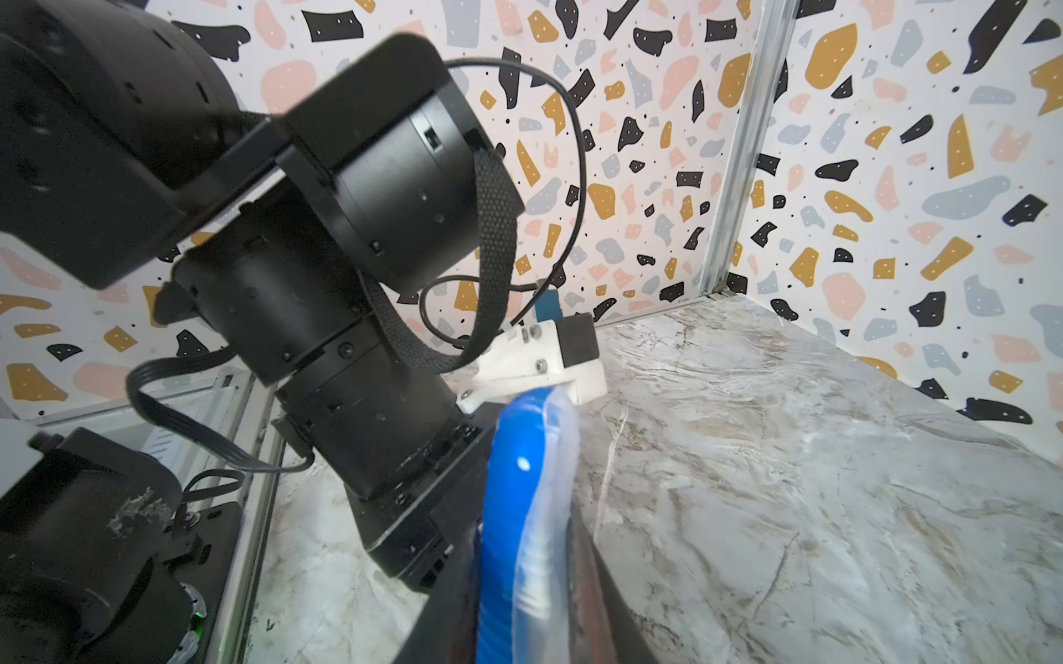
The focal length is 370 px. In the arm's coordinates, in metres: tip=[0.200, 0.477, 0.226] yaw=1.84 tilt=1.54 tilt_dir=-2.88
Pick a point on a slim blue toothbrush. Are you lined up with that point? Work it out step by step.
Slim blue toothbrush: at (517, 489)
Spot straight below the gripper: (526, 542)
Offset right in the picture: about -0.002 m
Offset up in the picture: about -0.006 m, after correcting for the viewing angle (in raw pixels, the point is above the landing spot)
Picture right, in the arm's axes = (cos(yaw), sin(yaw)) = (cos(1.84), sin(1.84)) = (-0.266, 0.964)
Picture up, in the arm's axes = (-sin(yaw), cos(yaw)) = (-0.964, -0.266)
Move = offset right * picture right + offset up * picture up = -0.002 * (-0.266, 0.964) + (-0.006) * (-0.964, -0.266) = (0.006, 0.000) m
Goal = tip + move = (0.200, 0.477) + (0.006, 0.000) = (0.206, 0.477) m
Distance to move = sqrt(0.006^2 + 0.000^2) = 0.006 m
Lined up (within 0.02 m)? 0.006 < 0.02, so yes
